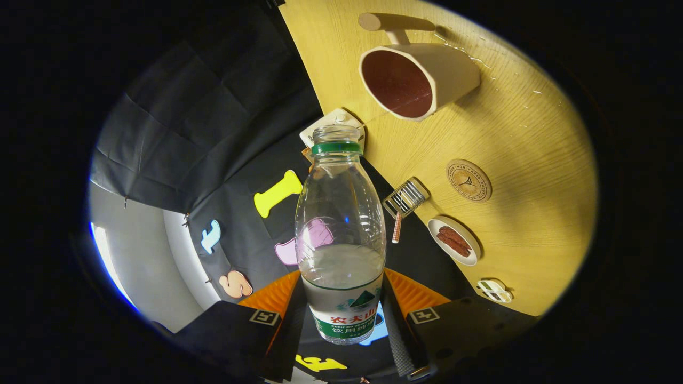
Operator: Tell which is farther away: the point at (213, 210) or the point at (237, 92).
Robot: When the point at (213, 210) and the point at (237, 92) are compared by camera distance, the farther is the point at (213, 210).
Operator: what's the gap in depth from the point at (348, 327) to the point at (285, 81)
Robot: Along the optical axis, the point at (285, 81) is offset behind the point at (348, 327) by 54.2 cm.
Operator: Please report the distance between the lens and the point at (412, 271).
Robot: The depth of the point at (412, 271) is 59.7 cm.
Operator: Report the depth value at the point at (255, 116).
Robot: The depth of the point at (255, 116) is 74.7 cm.
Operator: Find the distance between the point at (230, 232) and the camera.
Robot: The camera depth at the point at (230, 232) is 84.9 cm.
